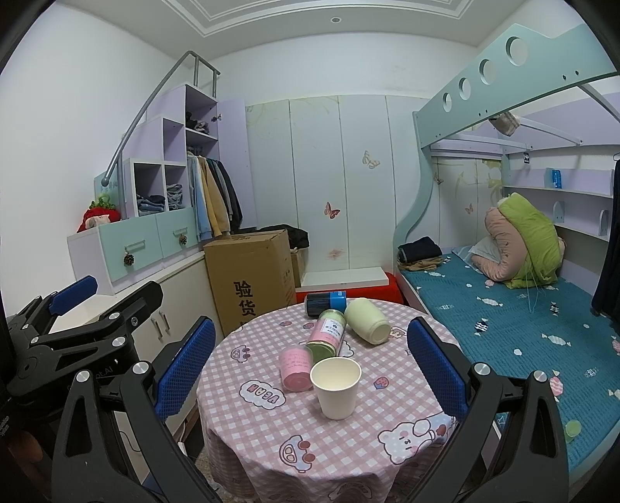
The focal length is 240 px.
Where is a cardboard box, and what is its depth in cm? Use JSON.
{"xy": [298, 255], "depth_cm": 166.9}
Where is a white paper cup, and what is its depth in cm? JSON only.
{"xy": [334, 378], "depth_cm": 33.0}
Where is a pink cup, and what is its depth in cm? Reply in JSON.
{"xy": [295, 358], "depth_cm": 38.9}
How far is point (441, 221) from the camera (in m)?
1.75
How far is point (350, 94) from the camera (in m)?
1.60
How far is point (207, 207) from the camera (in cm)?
138.3
